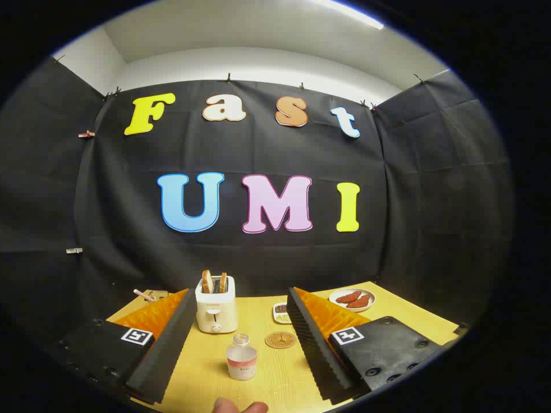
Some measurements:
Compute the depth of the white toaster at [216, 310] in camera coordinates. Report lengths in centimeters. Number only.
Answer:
40.8
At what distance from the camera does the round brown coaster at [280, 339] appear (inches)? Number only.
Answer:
16.0
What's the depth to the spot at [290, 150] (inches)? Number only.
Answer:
37.3
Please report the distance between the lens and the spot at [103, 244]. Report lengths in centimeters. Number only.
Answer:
61.5
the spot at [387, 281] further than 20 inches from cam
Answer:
Yes
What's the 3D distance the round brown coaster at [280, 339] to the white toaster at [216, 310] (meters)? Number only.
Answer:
0.215
